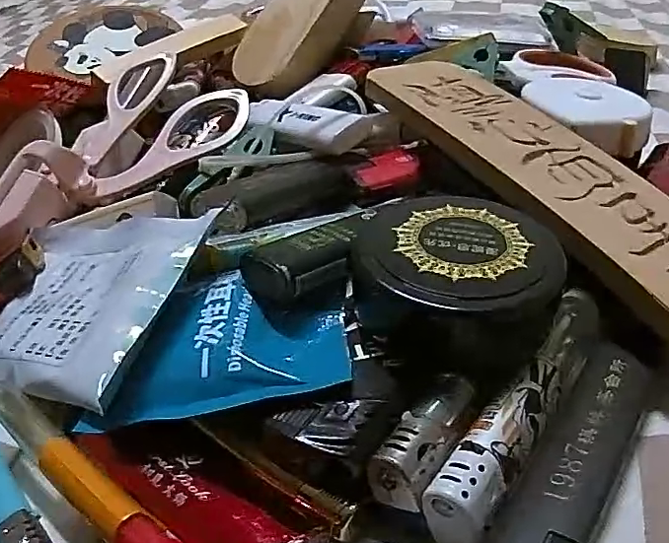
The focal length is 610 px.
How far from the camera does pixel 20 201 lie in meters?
0.205

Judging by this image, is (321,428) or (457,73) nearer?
(321,428)

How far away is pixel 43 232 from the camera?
203mm

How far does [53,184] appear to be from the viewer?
0.708ft

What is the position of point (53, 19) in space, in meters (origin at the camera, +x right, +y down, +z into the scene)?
(-0.371, -0.346, 0.696)

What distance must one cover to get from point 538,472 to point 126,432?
93mm

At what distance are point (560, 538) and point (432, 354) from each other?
0.155ft

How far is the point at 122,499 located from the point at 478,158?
0.135m

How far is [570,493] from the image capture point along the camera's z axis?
0.106 meters

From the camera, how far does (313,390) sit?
12.5 centimetres

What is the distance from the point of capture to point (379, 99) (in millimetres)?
227

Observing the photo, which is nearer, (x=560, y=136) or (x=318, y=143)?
(x=560, y=136)

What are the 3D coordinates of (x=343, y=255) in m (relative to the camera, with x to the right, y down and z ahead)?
(0.002, -0.004, 0.153)

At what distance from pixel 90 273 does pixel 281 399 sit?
8.7 centimetres

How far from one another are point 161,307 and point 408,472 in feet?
0.226

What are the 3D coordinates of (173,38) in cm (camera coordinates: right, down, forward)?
(-9.1, -13.2, 31.6)

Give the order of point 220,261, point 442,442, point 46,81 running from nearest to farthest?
point 442,442 < point 220,261 < point 46,81

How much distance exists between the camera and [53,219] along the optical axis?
21.8cm

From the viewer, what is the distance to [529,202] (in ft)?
0.532

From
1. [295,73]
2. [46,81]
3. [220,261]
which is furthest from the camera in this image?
[295,73]

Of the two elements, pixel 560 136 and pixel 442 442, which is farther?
pixel 560 136

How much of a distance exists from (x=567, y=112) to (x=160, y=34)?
246 millimetres

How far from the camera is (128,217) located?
198 millimetres
